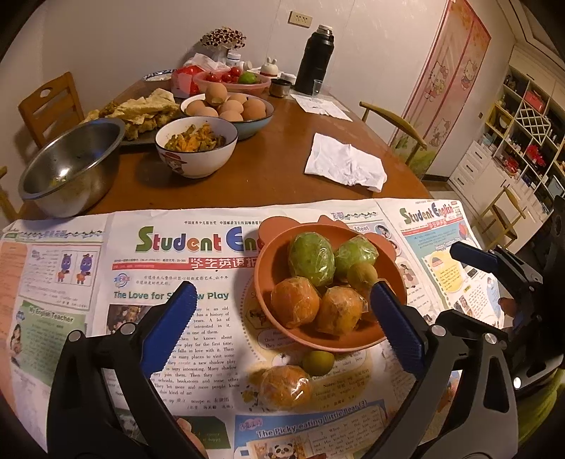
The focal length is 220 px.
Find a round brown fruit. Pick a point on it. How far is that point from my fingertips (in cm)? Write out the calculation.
Where the fingertips would meet: at (281, 282), depth ≈ 13.1 cm
Round brown fruit: at (295, 300), depth ≈ 15.6 cm
Forward = object depth - fingertip depth = 15.6 - 13.1 = 2.5 cm
Right of the fingertips ≈ 1.0 cm
Down from the fingertips ≈ 2.1 cm
Total distance = sqrt(forward^2 + right^2 + down^2) = sqrt(2.5^2 + 1.0^2 + 2.1^2) = 3.4 cm
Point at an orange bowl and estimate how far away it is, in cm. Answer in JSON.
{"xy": [277, 231], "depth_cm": 21.5}
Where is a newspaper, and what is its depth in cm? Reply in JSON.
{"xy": [130, 262], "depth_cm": 17.5}
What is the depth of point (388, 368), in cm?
16.2
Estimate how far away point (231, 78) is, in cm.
50.5
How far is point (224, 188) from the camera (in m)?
0.280
